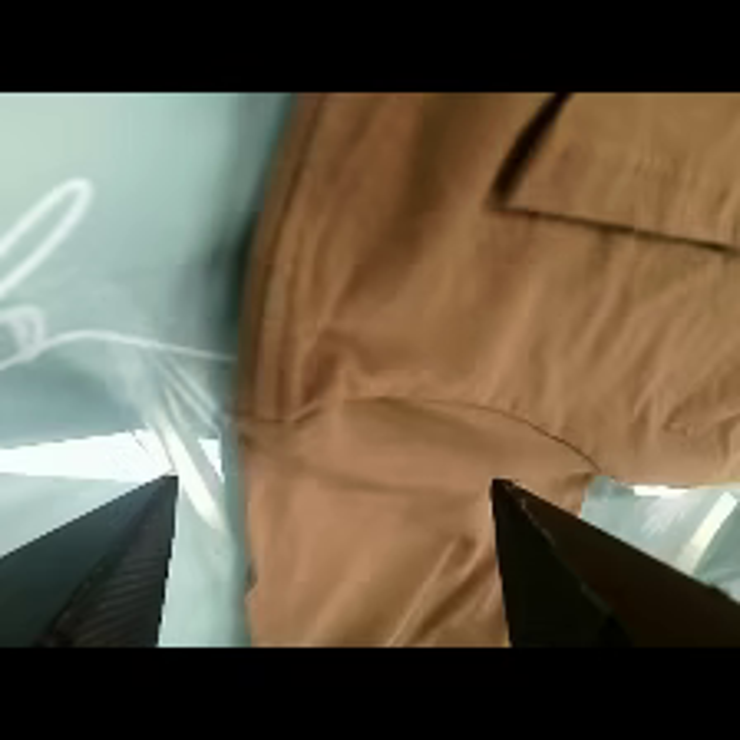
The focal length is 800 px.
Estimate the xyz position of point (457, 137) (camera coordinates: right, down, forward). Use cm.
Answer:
(2.6, -5.7, 18.5)

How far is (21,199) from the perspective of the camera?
0.136 meters

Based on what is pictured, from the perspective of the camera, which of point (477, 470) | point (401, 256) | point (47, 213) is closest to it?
point (47, 213)

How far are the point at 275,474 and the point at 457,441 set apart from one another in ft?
0.225

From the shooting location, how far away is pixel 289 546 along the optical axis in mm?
239

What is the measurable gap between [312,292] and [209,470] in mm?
55

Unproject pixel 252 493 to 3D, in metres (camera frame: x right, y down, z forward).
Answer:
(-0.025, 0.030, 0.215)

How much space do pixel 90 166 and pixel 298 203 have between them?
0.046 metres

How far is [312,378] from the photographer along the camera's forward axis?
197mm

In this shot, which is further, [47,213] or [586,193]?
[586,193]

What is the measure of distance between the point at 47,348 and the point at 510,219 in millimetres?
125

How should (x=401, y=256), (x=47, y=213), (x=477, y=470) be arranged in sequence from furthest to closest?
(x=477, y=470) → (x=401, y=256) → (x=47, y=213)

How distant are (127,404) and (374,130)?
8.1cm

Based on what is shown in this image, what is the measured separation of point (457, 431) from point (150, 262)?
0.417 ft

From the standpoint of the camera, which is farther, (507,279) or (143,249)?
(507,279)

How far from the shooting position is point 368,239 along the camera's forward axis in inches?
7.41

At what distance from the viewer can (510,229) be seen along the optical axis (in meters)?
0.218

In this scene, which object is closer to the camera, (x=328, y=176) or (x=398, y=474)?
(x=328, y=176)

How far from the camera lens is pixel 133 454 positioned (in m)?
0.184

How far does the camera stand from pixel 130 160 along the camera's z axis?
5.68 inches

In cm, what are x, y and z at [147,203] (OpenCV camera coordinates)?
(-3.8, -3.4, 15.1)

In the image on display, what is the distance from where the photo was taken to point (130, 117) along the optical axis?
0.459 feet

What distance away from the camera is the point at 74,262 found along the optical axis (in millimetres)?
148
